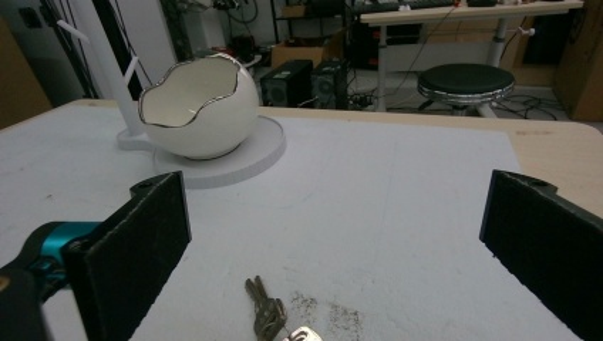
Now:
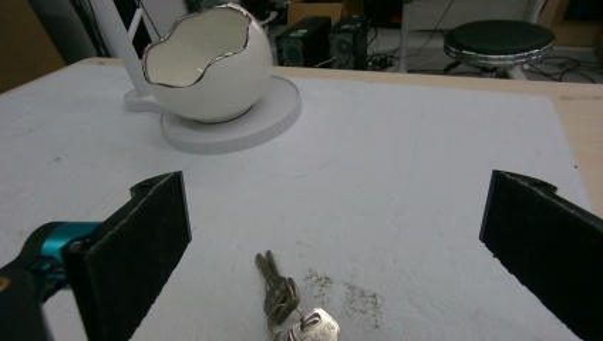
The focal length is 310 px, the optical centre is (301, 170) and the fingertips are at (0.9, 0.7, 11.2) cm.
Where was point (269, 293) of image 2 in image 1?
[258, 314]
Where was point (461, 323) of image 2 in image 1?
[434, 334]
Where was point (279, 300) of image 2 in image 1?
[268, 320]
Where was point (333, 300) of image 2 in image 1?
[318, 319]
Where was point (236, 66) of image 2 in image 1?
[226, 108]
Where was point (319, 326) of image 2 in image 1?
out of view
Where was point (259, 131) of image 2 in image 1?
[247, 166]
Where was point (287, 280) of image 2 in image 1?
[276, 301]
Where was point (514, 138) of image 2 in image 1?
[477, 169]
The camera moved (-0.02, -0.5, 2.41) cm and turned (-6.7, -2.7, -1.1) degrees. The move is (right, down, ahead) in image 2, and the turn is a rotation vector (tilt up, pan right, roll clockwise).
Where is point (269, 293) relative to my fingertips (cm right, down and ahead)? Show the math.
Same point in image 1: (258, 314)
Lens distortion: small
Corrected for the turn = (258, 314) rotated by (6.7, 2.7, 1.1) degrees = (272, 271)
Shift in y = 271 - 293 = -22 px
Pixels from centre = 271 - 170 = 101 px
Depth = (focal length × move down - pixels from centre × move ahead) / shift = (310 × (-0.5) - 101 × 2.41) / (-22) = (-155 - 243.41) / (-22) = -398.41 / (-22) = 18.1 cm
Right of the camera = (x - centre x) × depth / focal length = (269 - 301) × 18.1 / 310 = -1.9 cm
Down from the camera = (y - centre y) × depth / focal length = (293 - 170) × 18.1 / 310 = 7.2 cm
From the fingertips = (right, down, depth) - fingertips = (-1.9, 7.2, 18.1) - (0.9, 0.7, 11.2) = (-2.8, 6.5, 6.9) cm
Between the fingers? no
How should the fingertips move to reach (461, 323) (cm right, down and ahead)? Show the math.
Same point in image 1: (434, 334)
Lens distortion: small
Corrected for the turn = (434, 334) rotated by (6.7, 2.7, 1.1) degrees = (441, 295)
Shift in y = 295 - 323 = -28 px
Pixels from centre = 295 - 170 = 125 px
Depth = (focal length × move down - pixels from centre × move ahead) / shift = (310 × (-0.5) - 125 × 2.41) / (-28) = (-155 - 301.25) / (-28) = -456.25 / (-28) = 16.3 cm
Right of the camera = (x - centre x) × depth / focal length = (461 - 301) × 16.3 / 310 = 8.4 cm
Down from the camera = (y - centre y) × depth / focal length = (323 - 170) × 16.3 / 310 = 8.0 cm
From the fingertips = (right, down, depth) - fingertips = (8.4, 8.0, 16.3) - (0.9, 0.7, 11.2) = (7.5, 7.3, 5.1) cm
Between the fingers? no
